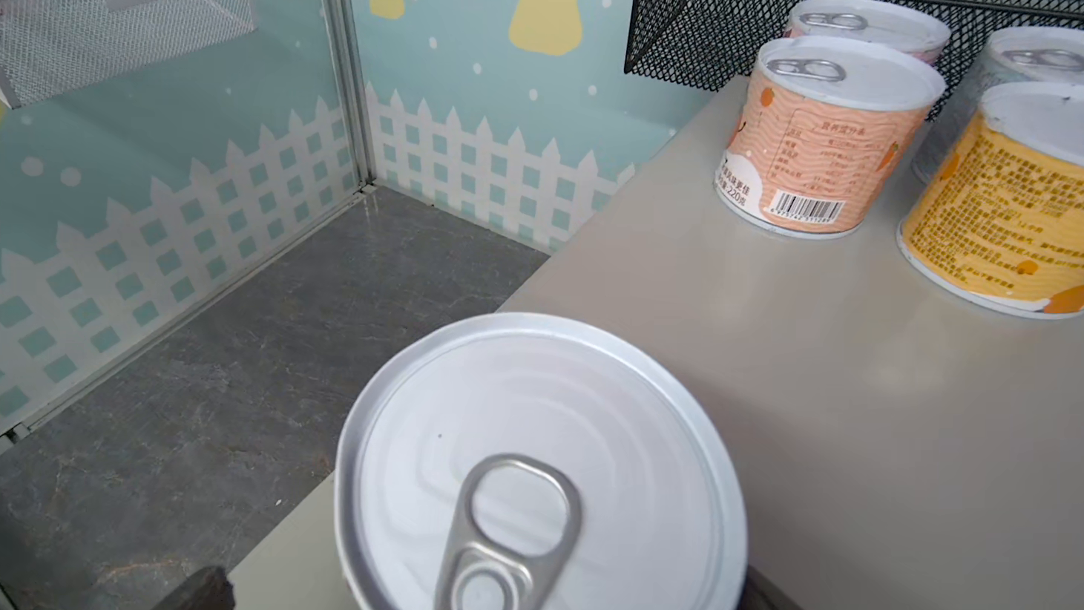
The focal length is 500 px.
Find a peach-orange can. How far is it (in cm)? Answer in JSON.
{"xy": [841, 100], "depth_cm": 20.4}
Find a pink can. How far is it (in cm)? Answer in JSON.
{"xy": [539, 508], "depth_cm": 8.5}
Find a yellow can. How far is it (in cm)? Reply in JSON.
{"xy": [1063, 190], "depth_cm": 18.0}
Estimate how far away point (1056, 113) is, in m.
0.20
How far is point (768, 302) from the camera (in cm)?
21.4
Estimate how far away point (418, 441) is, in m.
0.09
